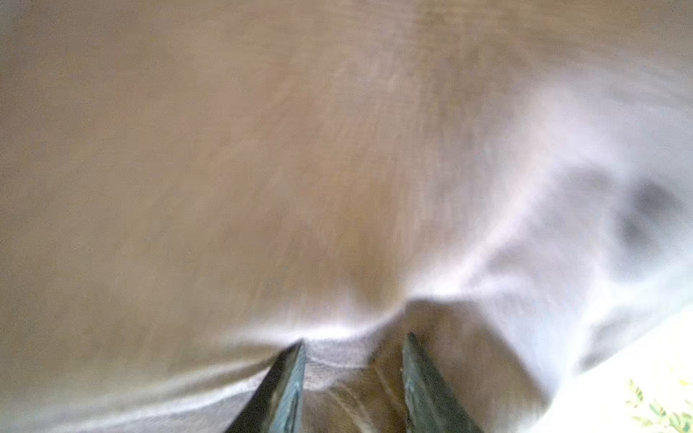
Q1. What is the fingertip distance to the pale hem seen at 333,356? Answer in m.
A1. 0.007 metres

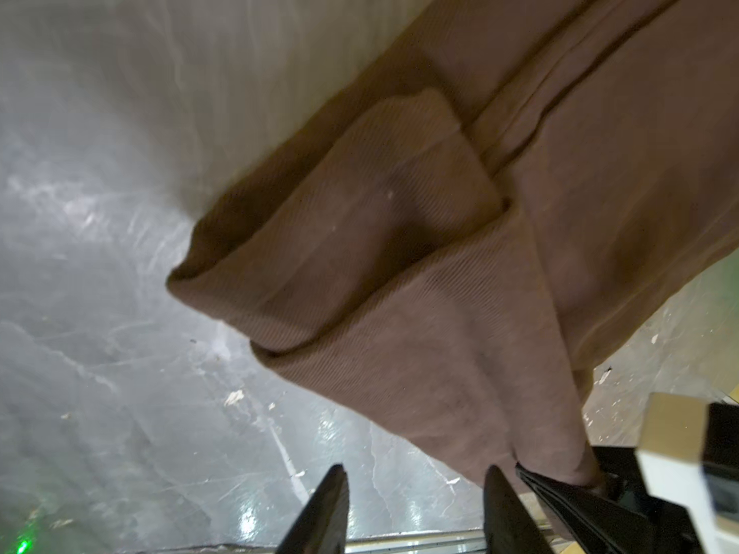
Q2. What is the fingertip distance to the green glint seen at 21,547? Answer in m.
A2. 0.196 metres

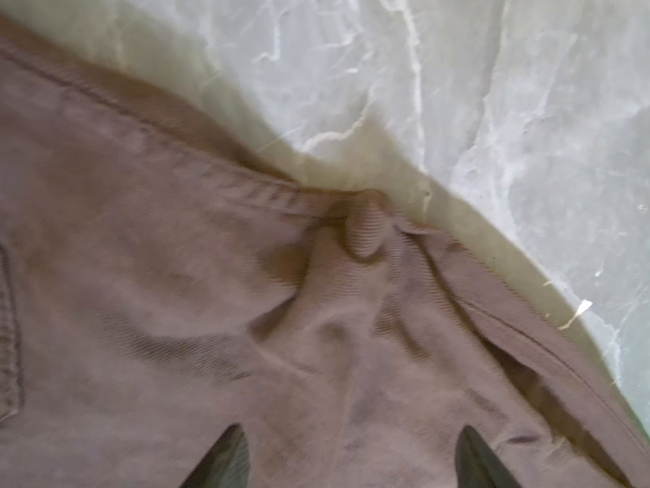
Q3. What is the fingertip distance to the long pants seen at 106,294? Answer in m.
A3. 0.105 metres

